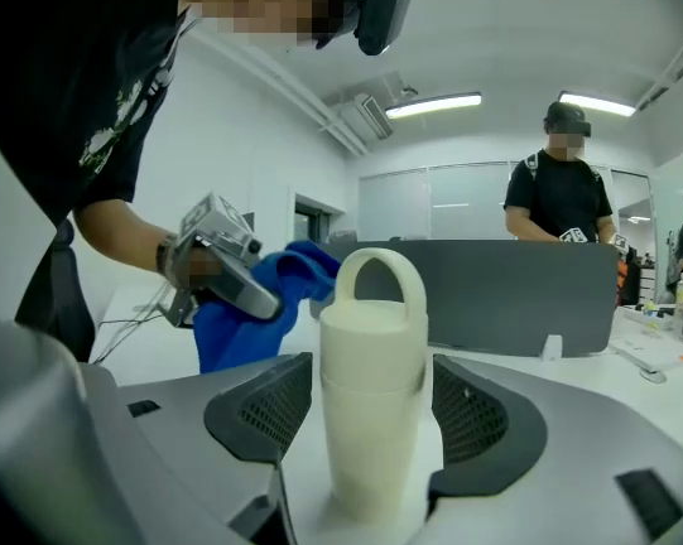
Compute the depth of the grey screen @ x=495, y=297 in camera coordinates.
about 1.0 feet
